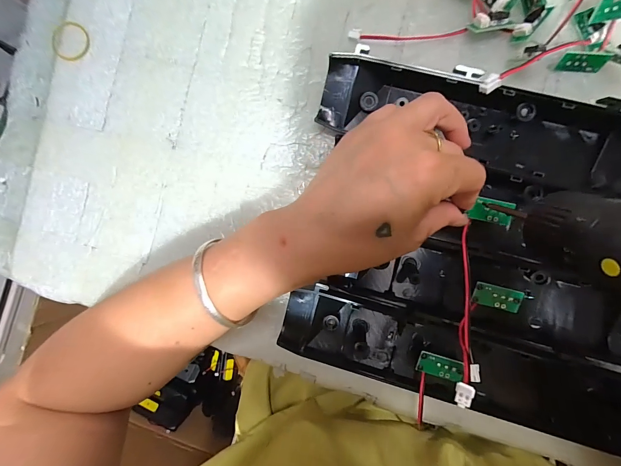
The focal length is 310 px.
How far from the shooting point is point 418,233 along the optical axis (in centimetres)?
17.2

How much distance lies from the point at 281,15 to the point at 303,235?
18.9 cm

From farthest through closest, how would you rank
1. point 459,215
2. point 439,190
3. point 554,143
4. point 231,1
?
point 231,1 > point 554,143 > point 459,215 > point 439,190

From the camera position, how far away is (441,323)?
0.225 m

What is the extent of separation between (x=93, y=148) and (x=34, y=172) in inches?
2.20

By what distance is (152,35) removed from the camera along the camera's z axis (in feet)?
0.820

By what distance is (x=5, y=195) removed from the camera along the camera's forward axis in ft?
0.857

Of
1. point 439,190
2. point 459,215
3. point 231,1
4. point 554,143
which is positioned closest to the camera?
point 439,190

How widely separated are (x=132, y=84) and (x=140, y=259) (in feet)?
0.467

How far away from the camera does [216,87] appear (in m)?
0.245

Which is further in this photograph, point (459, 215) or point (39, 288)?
point (39, 288)

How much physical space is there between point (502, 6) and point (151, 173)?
0.938 feet

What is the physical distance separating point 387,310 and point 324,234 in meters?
0.105

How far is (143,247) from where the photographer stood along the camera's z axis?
252 millimetres

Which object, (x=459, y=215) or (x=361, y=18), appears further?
(x=361, y=18)

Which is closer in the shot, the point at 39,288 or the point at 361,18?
the point at 361,18

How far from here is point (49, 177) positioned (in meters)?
0.257

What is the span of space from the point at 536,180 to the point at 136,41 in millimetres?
321

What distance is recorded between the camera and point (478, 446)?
23.5 centimetres

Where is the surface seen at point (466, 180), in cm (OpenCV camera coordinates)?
(7.7, -2.6, 15.2)

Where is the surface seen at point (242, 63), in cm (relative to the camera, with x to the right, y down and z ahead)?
(-5.3, -13.4, 24.3)

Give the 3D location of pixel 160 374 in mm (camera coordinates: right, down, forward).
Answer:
(-92, 86, 189)

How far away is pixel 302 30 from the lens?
0.238 metres
